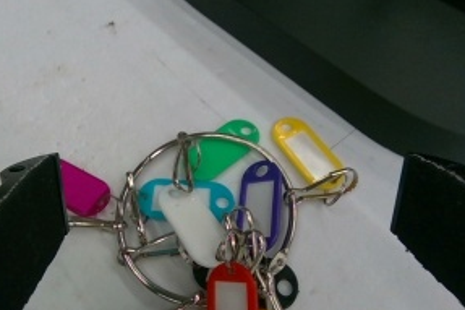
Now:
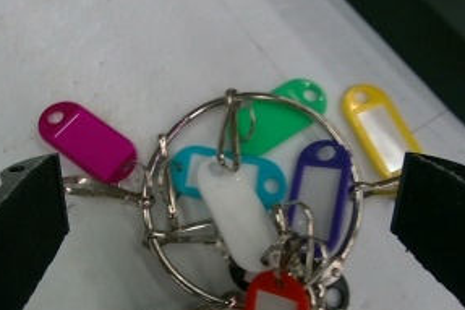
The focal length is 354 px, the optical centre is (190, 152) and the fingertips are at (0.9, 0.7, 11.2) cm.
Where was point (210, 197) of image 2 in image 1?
[171, 214]
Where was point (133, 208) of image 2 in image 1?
[109, 235]
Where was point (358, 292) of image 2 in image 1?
[306, 281]
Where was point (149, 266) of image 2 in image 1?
[125, 281]
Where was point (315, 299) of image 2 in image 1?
[264, 283]
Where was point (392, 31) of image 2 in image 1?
[302, 77]
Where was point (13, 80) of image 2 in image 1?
[8, 147]
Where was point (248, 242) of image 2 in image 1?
[205, 245]
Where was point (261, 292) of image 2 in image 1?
[218, 283]
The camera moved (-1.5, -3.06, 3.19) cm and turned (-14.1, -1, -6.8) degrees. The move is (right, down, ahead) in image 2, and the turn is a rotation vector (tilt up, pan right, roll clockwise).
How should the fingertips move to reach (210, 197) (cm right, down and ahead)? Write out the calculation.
In image 1: (171, 214)
Lens distortion: small
Corrected for the turn = (171, 214) rotated by (14.1, 1, 6.8) degrees = (175, 124)
Disparity in y = 124 − 197 = -73 px
Pixels from centre = 124 − 152 = -28 px
Depth = (focal length × move down − pixels from centre × move ahead) / disparity = (354 × (-3.06) − (-28) × 3.19) / (-73) = (-1083.24 − (-89.32)) / (-73) = -993.92 / (-73) = 13.6 cm
Right of the camera = (x − centre x) × depth / focal length = (210 − 190) × 13.6 / 354 = 0.8 cm
Down from the camera = (y − centre y) × depth / focal length = (197 − 152) × 13.6 / 354 = 1.7 cm
From the fingertips = (right, down, depth) − fingertips = (0.8, 1.7, 13.6) − (0.9, 0.7, 11.2) = (-0.1, 1.0, 2.4) cm
Between the fingers? no
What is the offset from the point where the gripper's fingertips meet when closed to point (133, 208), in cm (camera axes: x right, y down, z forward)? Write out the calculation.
In image 1: (109, 235)
Lens distortion: small
Corrected for the turn = (109, 235) rotated by (14.1, 1, 6.8) degrees = (113, 137)
Disparity in y = 137 − 208 = -71 px
Pixels from centre = 137 − 152 = -15 px
Depth = (focal length × move down − pixels from centre × move ahead) / disparity = (354 × (-3.06) − (-15) × 3.19) / (-71) = (-1083.24 − (-47.85)) / (-71) = -1035.39 / (-71) = 14.6 cm
Right of the camera = (x − centre x) × depth / focal length = (133 − 190) × 14.6 / 354 = -2.4 cm
Down from the camera = (y − centre y) × depth / focal length = (208 − 152) × 14.6 / 354 = 2.3 cm
From the fingertips = (right, down, depth) − fingertips = (-2.4, 2.3, 14.6) − (0.9, 0.7, 11.2) = (-3.3, 1.6, 3.4) cm
Between the fingers? no
